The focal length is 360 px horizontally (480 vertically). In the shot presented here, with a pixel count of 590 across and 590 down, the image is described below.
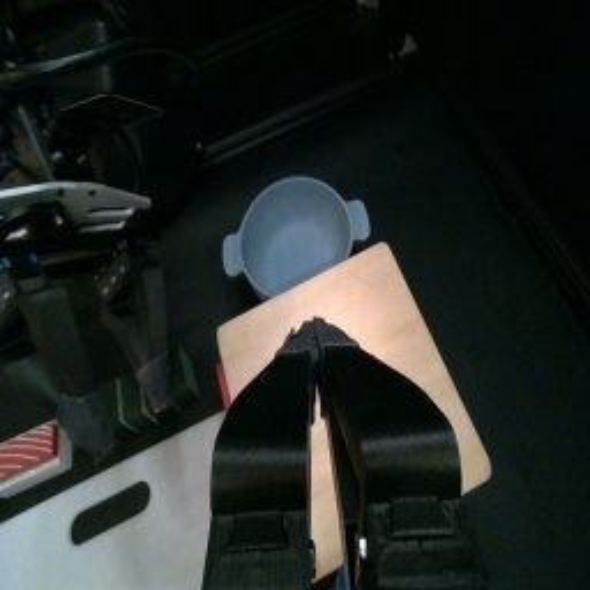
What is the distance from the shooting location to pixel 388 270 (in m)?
0.31

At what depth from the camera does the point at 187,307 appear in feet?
1.48

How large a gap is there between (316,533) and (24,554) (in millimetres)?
324

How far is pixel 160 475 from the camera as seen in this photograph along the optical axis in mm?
370

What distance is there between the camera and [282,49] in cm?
64.4

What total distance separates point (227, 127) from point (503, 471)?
507mm

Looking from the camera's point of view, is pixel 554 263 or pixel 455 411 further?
pixel 554 263

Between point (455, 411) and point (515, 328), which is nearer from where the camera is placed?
point (455, 411)

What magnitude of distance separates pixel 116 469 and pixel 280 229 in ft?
0.90

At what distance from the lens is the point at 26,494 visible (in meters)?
0.39

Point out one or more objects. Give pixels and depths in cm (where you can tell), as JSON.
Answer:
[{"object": "blue-grey bowl", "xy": [300, 231], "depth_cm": 45.1}, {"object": "box", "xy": [369, 346]}]

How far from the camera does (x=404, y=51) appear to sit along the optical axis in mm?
584

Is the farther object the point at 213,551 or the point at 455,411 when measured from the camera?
the point at 455,411

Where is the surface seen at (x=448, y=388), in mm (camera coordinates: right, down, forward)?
(113, 51, 264)

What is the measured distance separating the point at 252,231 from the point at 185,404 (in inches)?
6.44

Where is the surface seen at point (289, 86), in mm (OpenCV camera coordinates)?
(-9, -261, 600)

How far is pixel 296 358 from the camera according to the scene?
0.11 meters

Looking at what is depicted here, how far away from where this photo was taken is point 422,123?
0.52 metres
